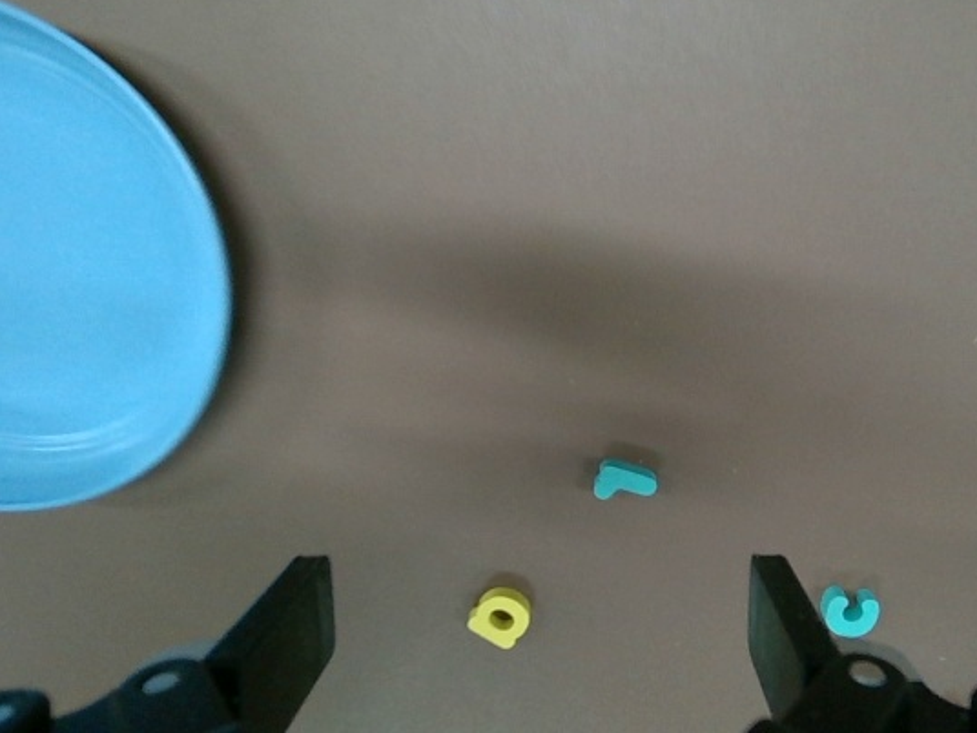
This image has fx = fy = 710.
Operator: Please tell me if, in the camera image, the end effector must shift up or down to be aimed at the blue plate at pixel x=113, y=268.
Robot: up
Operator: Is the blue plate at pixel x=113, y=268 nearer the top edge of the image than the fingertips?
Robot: yes
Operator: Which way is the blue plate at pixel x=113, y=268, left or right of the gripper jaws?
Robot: left
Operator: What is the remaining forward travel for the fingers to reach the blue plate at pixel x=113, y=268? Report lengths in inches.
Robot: 4.9in
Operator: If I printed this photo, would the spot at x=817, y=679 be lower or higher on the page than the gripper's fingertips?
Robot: lower
